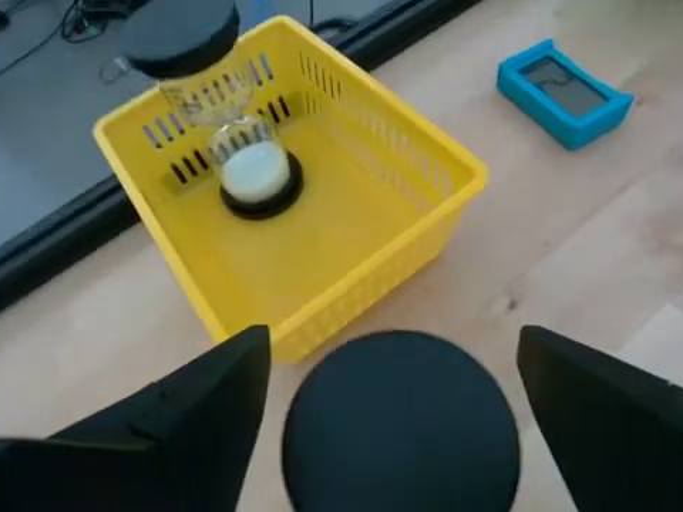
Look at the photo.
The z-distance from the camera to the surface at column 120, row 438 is 5.8 cm.
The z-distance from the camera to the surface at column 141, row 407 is 6.7 cm.
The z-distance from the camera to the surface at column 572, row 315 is 18.0 cm.
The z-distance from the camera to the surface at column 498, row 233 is 20.5 cm.
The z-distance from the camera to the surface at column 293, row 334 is 15.6 cm.
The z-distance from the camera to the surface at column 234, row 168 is 21.9 cm.
